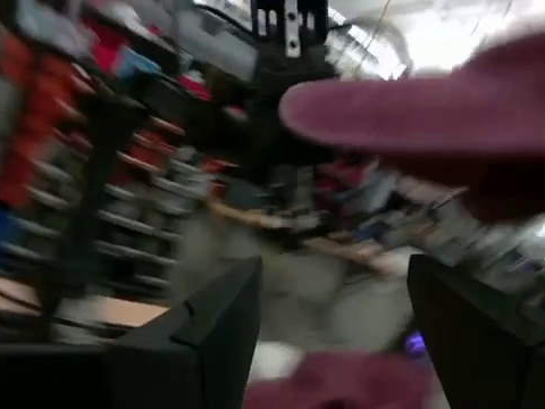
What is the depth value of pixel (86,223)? 56.4 cm
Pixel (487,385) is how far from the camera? 6.5 cm
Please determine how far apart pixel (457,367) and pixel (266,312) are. 305.2 cm
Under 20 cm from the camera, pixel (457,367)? yes
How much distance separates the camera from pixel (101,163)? 55.1 cm
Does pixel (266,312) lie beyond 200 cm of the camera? yes
